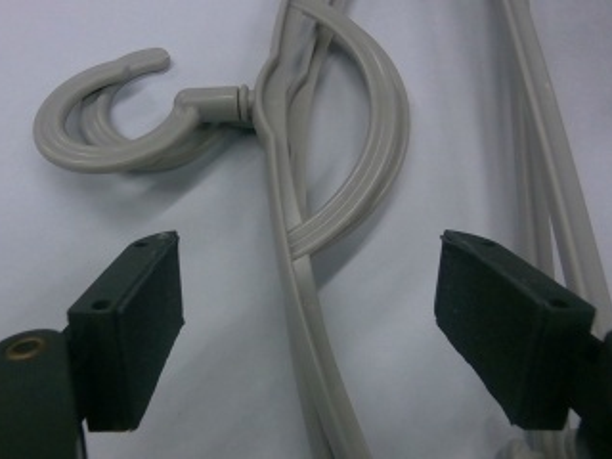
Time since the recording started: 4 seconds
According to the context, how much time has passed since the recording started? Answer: 4 seconds have passed since the recording started.
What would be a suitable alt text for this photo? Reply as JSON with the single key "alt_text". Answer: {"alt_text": "Grey plastic pieces, one with a curved hook, lying on a pale surface between two dark gripper jaws"}
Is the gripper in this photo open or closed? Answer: The gripper is open.
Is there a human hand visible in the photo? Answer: No, there isn't one.
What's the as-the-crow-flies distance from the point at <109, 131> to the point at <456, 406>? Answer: roughly 167 mm
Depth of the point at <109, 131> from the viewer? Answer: About 168 mm.
